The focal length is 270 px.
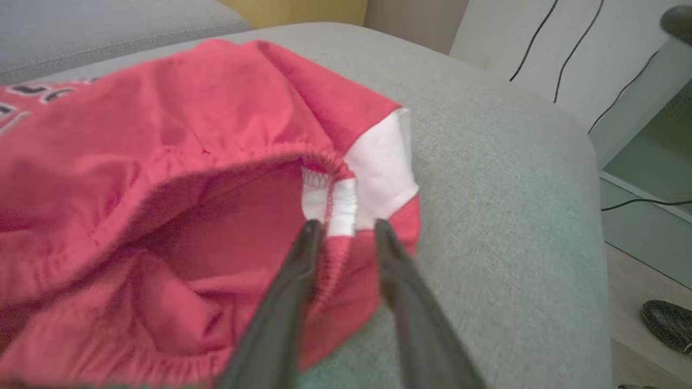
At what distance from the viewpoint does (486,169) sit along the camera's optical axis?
20.6 cm

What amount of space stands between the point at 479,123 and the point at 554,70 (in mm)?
787

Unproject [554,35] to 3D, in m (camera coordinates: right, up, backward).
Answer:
(0.598, 0.489, -0.724)

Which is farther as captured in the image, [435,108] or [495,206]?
[435,108]

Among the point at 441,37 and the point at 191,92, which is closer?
the point at 191,92

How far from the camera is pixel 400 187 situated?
5.00 inches

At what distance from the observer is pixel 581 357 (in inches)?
5.13

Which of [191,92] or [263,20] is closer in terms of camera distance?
[191,92]

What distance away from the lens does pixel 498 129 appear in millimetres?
256

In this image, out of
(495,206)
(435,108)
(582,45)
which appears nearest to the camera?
(495,206)

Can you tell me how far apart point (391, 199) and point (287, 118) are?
0.060 metres

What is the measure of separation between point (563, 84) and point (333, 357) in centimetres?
103.7

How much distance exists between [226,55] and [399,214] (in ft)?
0.346

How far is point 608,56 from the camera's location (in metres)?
0.680

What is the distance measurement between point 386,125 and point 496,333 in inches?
4.51

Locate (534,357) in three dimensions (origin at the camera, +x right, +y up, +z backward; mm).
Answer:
(91, -73, -123)

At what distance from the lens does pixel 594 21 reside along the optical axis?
66.1 centimetres

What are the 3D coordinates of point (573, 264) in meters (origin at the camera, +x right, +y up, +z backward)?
(0.148, -0.038, -0.168)

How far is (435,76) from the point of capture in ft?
1.030

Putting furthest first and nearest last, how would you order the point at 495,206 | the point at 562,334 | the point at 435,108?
1. the point at 435,108
2. the point at 495,206
3. the point at 562,334

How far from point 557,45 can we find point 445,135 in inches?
32.99

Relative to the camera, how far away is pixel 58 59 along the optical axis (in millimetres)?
314

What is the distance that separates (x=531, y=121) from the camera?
29.4 centimetres
